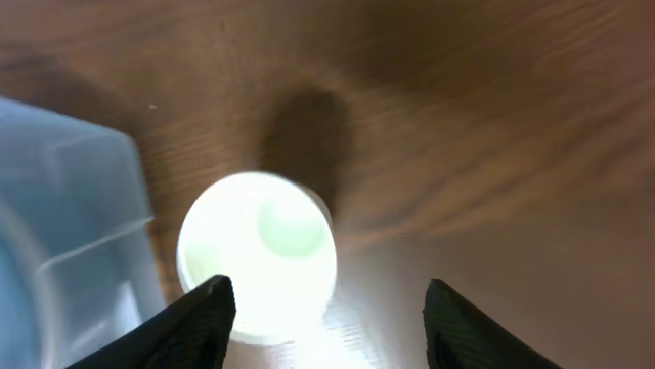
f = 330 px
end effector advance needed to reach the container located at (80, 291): 3 in
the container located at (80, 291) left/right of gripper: Left
